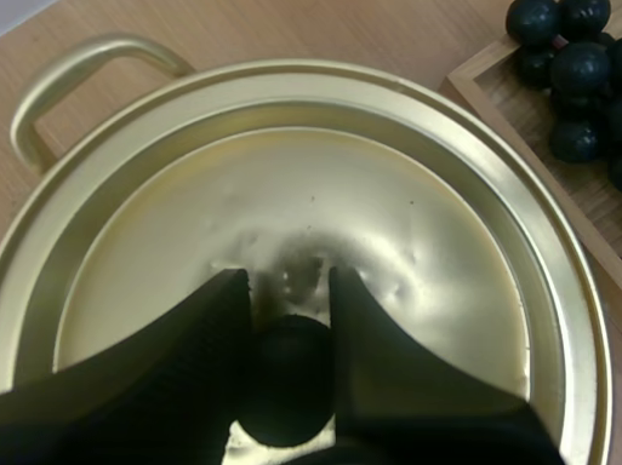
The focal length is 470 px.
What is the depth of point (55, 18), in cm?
22.8
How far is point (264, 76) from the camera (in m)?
0.138
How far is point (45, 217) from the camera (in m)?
0.131
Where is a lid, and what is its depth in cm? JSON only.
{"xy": [280, 170], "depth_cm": 13.8}
